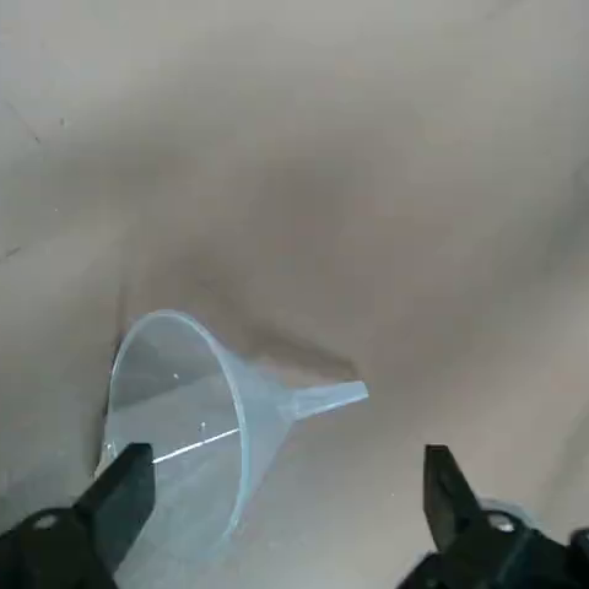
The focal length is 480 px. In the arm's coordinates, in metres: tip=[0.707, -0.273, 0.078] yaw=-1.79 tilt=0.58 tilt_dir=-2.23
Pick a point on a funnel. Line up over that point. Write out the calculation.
Funnel: pixel (215, 417)
Where the gripper would land: (236, 385)
Error right in the picture ≈ -0.004 m
Error up in the picture ≈ -0.030 m
Picture right, in the arm's axes = (cos(yaw), sin(yaw)) = (cos(-1.79), sin(-1.79)) = (-0.217, -0.976)
Picture up, in the arm's axes = (-sin(yaw), cos(yaw)) = (0.976, -0.217)
Move = error right × picture right + error up × picture up = -0.004 × (-0.217, -0.976) + (-0.030) × (0.976, -0.217) = (-0.028, 0.010) m
Target = tip + move = (0.707, -0.273) + (-0.028, 0.010) = (0.679, -0.263) m
Length of the move = √((-0.028)² + 0.010²) = 0.030 m
Lined up before moving (within 0.02 m)? 0.030 ≥ 0.02, so no
